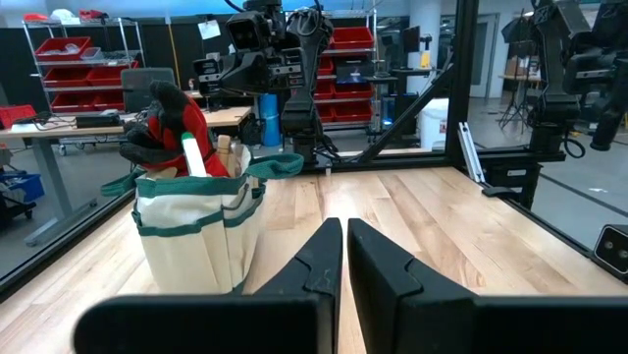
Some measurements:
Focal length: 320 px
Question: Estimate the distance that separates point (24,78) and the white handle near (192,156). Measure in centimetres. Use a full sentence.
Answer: The distance of point (24,78) from the white handle near (192,156) is about 556.7 cm.

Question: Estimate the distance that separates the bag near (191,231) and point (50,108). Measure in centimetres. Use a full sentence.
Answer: The distance of the bag near (191,231) from point (50,108) is about 539.9 cm.

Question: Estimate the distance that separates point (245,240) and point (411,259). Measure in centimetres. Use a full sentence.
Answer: The distance of point (245,240) from point (411,259) is about 30.0 cm.

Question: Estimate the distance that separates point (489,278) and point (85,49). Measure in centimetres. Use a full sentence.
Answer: The distance of point (489,278) from point (85,49) is about 536.5 cm.

